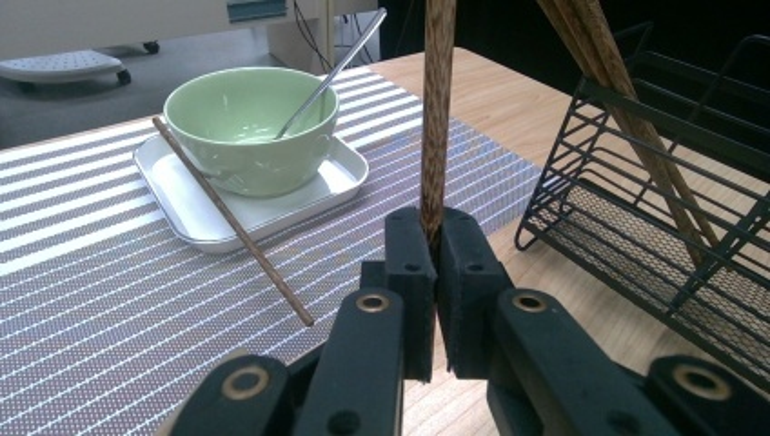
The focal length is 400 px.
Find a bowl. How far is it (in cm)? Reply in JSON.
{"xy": [227, 111], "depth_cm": 32.2}
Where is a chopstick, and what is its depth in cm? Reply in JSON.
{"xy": [264, 260], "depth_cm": 23.3}
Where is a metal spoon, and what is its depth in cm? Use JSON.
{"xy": [378, 19], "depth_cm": 30.7}
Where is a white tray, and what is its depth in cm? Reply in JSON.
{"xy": [266, 215], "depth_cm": 29.1}
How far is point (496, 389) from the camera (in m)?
0.076
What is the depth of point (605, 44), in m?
0.177
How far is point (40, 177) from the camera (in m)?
0.307
